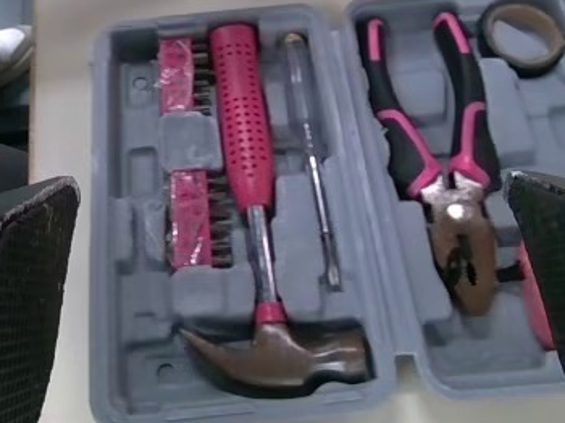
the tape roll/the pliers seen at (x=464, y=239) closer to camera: the pliers
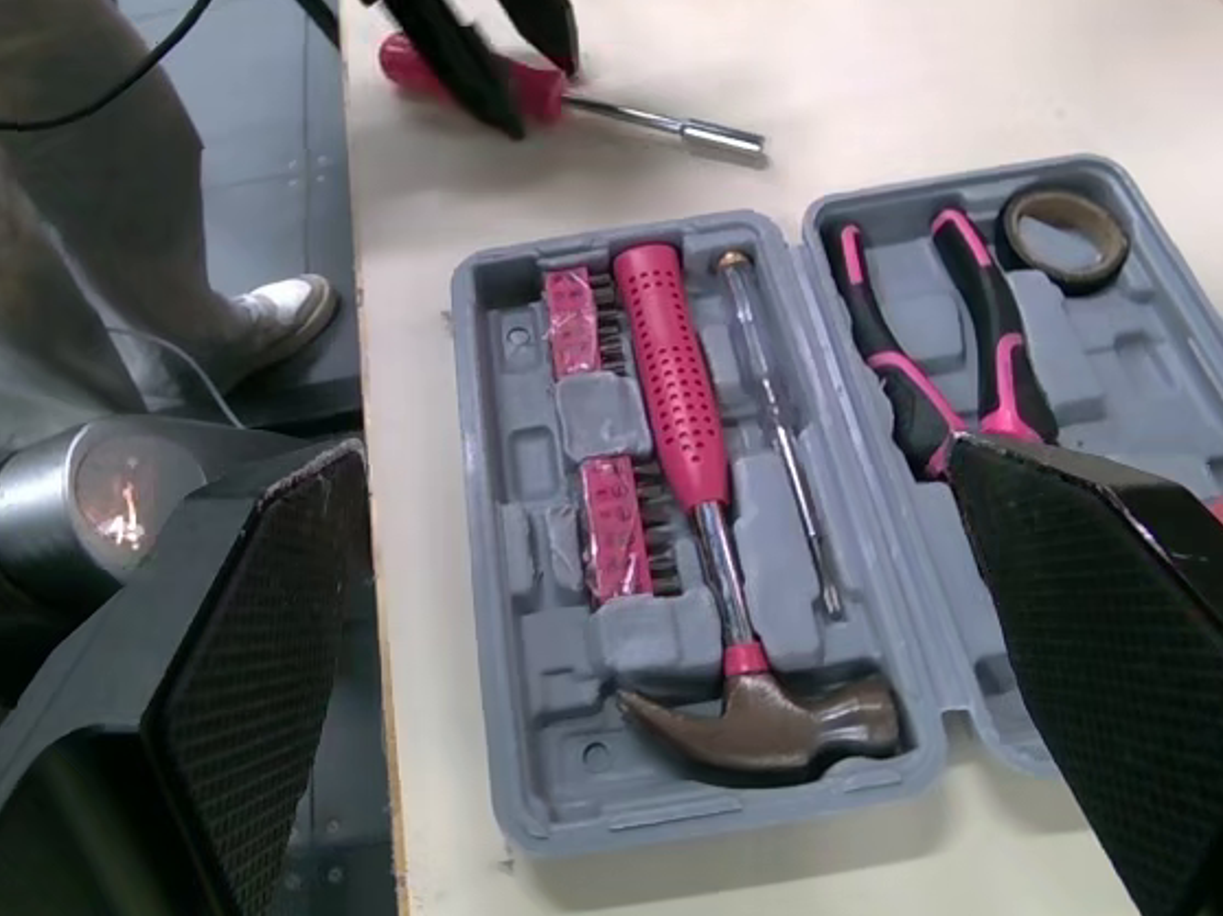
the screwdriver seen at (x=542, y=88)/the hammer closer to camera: the hammer
